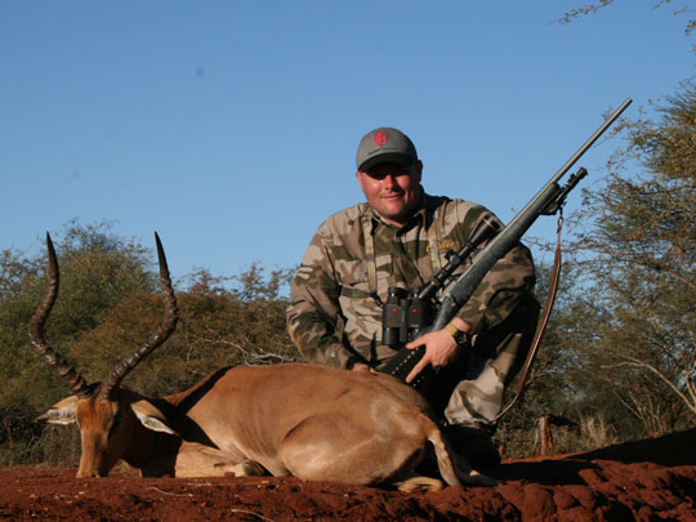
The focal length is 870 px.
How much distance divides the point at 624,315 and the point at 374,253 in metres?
6.32

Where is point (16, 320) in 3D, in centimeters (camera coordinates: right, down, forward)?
(-592, 106, 1528)

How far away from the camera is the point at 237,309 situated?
12.8 metres

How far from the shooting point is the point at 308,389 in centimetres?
512

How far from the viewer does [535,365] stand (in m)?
12.3

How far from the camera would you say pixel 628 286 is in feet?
38.3

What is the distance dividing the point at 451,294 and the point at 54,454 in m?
8.55

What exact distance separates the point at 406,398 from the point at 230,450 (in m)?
1.42

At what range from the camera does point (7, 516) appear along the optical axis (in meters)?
3.60

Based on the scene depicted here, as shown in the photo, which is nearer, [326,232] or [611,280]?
[326,232]

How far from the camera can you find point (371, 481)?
448 cm

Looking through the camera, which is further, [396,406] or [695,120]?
[695,120]

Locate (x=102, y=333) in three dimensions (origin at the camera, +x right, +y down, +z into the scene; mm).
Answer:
(-3734, 1098, 13083)

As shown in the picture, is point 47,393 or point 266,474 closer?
point 266,474

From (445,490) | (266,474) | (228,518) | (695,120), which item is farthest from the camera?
(695,120)

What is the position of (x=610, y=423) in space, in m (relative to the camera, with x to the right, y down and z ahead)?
(4.16, 2.58, 14.04)

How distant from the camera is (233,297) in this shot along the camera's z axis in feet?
43.3

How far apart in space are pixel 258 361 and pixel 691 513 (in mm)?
7848

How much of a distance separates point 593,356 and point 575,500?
335 inches

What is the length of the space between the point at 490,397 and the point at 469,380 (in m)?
0.18

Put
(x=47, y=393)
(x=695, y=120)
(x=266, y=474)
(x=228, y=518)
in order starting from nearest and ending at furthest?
1. (x=228, y=518)
2. (x=266, y=474)
3. (x=695, y=120)
4. (x=47, y=393)

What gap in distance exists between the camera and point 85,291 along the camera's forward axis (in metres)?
16.1

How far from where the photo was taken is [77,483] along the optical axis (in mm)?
4672
